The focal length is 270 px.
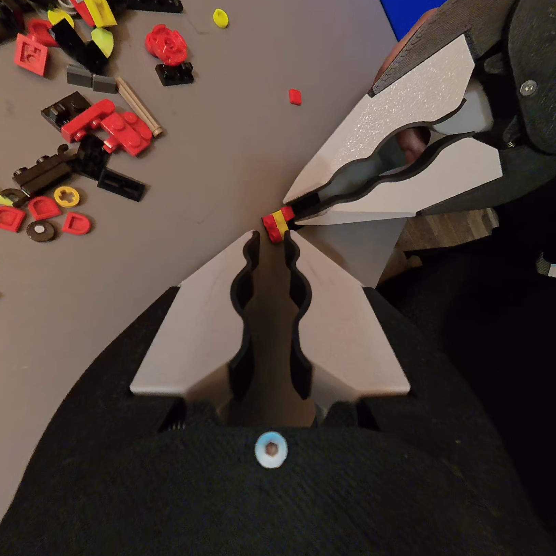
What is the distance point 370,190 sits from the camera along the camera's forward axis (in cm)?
13.8

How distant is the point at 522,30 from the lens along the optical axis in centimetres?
10.2

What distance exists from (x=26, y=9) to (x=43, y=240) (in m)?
0.084

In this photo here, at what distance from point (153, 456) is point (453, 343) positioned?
22.8 centimetres

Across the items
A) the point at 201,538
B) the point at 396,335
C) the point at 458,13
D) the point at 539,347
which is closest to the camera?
the point at 201,538

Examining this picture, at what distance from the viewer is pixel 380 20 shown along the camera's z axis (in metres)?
0.234

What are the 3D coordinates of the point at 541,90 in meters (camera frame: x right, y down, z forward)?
(0.109, -0.079, 0.111)

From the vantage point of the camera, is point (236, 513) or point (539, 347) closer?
point (236, 513)

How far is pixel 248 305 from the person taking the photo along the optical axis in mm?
151

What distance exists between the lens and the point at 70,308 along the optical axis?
10.4 centimetres

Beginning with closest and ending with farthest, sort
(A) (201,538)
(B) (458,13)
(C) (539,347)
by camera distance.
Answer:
(A) (201,538) < (B) (458,13) < (C) (539,347)

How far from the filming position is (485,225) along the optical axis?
2.069 meters

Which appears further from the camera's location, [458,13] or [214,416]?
[458,13]

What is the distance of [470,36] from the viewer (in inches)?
4.24

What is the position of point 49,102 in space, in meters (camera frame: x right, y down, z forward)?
(-0.087, -0.067, 0.099)

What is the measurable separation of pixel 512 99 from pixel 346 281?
112mm

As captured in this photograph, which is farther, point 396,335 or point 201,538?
point 396,335

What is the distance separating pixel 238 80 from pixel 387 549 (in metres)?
0.188

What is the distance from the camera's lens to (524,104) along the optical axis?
11.4 cm

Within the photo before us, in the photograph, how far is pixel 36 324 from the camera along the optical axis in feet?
0.322

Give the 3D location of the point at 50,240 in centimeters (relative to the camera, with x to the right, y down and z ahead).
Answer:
(-8.5, -1.4, 10.0)

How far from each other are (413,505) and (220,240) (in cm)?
12.2

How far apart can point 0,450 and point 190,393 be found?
8.3 centimetres
